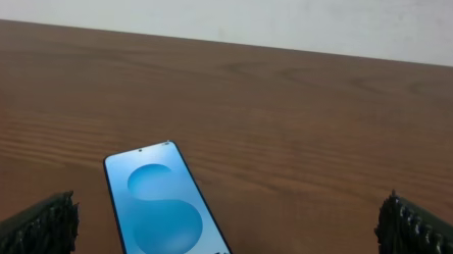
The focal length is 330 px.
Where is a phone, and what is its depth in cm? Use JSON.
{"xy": [174, 247], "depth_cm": 25.2}
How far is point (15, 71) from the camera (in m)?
0.475
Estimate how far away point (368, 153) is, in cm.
37.5
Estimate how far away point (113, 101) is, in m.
0.429
